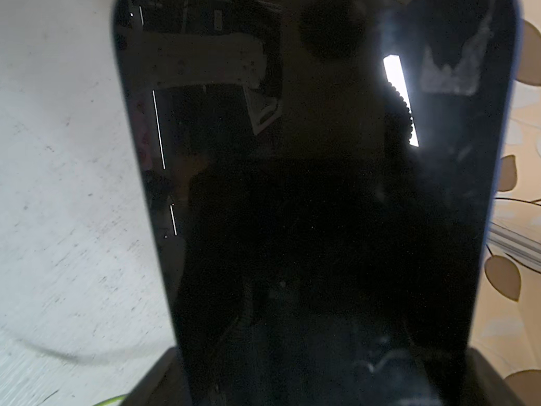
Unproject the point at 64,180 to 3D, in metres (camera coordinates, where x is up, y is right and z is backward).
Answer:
(0.011, -0.097, -0.184)

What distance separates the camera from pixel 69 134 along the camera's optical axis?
0.177 meters

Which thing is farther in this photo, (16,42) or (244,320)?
(16,42)

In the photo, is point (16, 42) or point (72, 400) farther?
point (72, 400)

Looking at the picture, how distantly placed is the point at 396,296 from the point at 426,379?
25 millimetres

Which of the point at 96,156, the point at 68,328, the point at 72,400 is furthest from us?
the point at 72,400

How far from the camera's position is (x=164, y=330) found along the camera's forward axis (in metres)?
0.271

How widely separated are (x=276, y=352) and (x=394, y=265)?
0.038m

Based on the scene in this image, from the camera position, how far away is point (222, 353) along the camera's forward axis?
0.097m

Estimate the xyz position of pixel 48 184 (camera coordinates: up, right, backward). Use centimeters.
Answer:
(0.9, -10.1, -18.0)

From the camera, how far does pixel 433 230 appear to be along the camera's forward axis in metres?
0.075

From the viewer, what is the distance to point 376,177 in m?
0.072

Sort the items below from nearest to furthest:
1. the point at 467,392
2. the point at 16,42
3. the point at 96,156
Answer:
1. the point at 467,392
2. the point at 16,42
3. the point at 96,156

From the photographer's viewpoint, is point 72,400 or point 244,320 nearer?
point 244,320

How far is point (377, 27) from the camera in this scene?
0.200 feet

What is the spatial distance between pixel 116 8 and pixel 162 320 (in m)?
0.232

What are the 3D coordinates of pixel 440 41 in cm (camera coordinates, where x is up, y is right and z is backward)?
(2.9, 3.2, -6.0)

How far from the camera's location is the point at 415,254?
7.7cm

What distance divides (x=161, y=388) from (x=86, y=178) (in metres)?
0.133

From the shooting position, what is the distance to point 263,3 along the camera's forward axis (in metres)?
0.062

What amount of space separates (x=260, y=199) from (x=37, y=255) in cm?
15.8

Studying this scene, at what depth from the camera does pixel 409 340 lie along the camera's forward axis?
0.086 meters

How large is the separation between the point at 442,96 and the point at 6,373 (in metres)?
0.237
